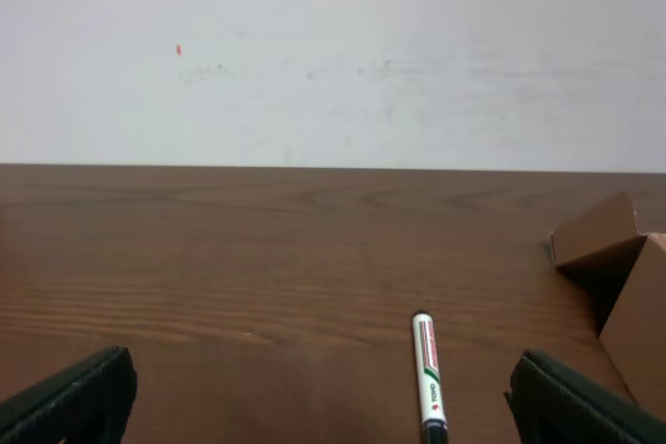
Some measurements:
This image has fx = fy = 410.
How far away is the box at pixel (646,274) from the hand's fingertips, in centimeters?

roughly 27.9 cm

